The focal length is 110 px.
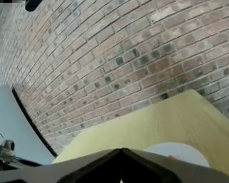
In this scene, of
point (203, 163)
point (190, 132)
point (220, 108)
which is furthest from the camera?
point (220, 108)

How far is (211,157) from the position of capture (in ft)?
0.377

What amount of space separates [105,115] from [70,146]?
34.5cm

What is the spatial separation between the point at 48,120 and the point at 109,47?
989mm

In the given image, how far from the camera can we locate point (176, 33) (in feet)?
1.504

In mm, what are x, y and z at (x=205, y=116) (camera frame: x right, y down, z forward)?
(213, 58, 202)

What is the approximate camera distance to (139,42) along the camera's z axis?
53.6cm

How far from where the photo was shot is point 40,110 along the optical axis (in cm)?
104.4

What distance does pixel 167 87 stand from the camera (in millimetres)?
562

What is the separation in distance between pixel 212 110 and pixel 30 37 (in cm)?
125.2

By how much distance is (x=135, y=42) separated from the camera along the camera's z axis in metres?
0.542

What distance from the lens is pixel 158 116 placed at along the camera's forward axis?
1.071ft

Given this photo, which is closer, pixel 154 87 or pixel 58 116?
pixel 154 87

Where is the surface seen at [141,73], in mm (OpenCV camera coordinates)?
(151, -101, 588)

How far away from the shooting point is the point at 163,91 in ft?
1.885

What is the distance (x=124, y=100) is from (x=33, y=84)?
0.928 m
